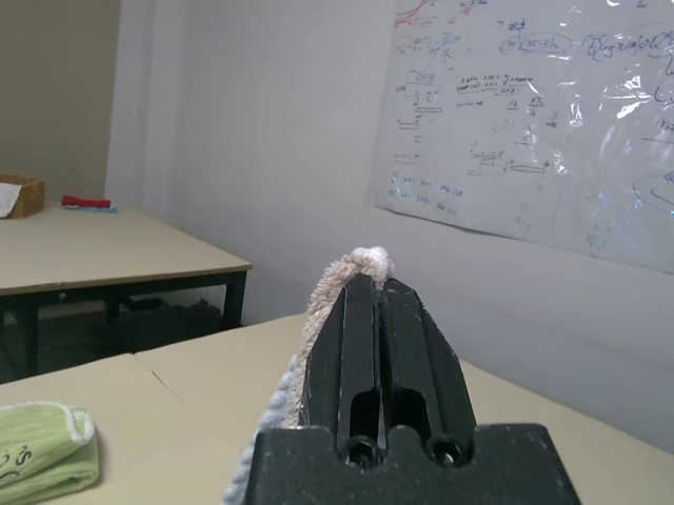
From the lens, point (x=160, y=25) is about 2.26 m away.
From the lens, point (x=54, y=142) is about 2.10 m away.
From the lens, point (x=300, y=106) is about 1.80 m away.
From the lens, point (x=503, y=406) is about 0.86 m away.
